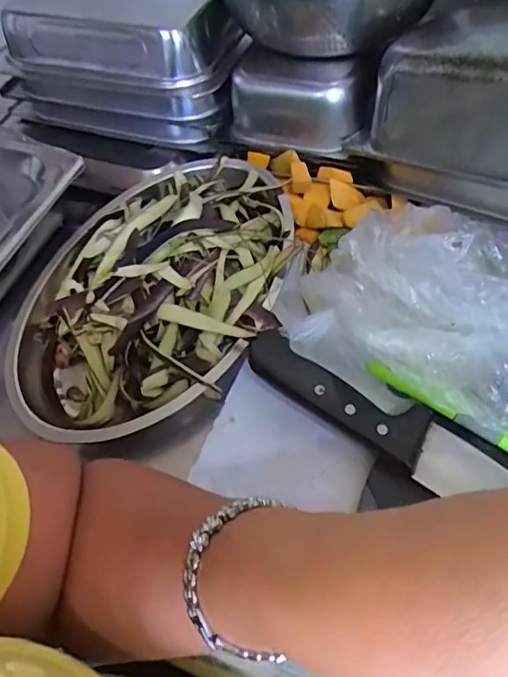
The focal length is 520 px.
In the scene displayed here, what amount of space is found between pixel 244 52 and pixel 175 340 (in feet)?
1.178

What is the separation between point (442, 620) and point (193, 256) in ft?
1.068

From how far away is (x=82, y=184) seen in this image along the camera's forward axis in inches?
21.95

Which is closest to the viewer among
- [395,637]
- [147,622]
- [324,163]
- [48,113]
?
[395,637]

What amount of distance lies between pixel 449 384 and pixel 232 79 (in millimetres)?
384

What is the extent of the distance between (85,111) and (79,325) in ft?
1.013

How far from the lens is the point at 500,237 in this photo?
0.408 meters

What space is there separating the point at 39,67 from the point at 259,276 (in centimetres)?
35.3

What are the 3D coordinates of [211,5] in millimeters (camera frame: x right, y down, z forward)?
(-43, -337, 515)

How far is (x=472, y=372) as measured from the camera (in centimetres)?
31.9

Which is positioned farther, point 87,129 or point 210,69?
point 87,129

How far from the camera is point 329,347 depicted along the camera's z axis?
1.331 feet

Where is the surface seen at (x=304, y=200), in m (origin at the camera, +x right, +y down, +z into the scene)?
(0.050, -0.136, 0.507)

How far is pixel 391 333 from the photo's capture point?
0.330 m

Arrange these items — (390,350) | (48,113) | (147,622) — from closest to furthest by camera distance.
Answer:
(147,622), (390,350), (48,113)

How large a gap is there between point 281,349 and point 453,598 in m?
0.270

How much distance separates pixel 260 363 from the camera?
15.48 inches

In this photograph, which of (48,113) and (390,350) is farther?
(48,113)

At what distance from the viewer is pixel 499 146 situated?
52.3 centimetres

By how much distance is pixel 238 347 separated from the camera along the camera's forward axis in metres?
0.411

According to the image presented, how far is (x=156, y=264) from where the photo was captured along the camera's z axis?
40.9cm

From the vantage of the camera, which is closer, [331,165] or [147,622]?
[147,622]

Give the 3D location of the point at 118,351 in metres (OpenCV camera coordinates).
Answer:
(-0.107, 0.009, 0.414)
